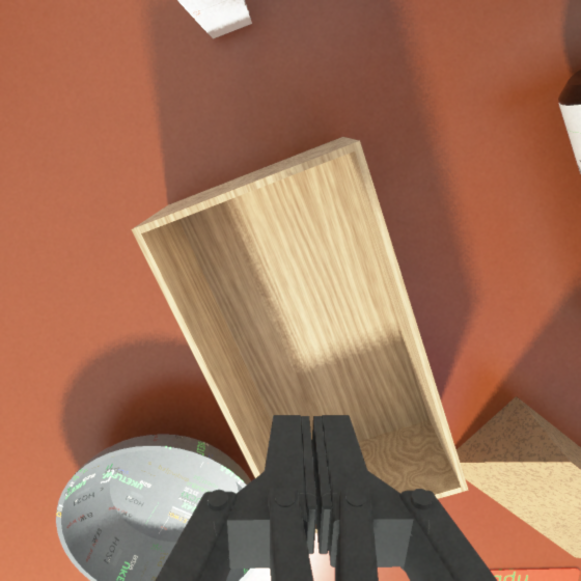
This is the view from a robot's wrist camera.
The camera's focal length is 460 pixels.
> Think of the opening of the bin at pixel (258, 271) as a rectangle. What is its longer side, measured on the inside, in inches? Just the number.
5.5
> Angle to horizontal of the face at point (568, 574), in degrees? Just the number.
1
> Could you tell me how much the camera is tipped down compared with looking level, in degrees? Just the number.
70
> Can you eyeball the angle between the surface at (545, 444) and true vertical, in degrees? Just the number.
0
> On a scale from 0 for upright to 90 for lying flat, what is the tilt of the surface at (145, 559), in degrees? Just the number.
37
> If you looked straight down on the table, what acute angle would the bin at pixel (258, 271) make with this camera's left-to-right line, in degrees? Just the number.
69
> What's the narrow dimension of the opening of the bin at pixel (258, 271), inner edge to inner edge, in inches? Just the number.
2.9
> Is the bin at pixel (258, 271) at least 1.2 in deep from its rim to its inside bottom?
yes
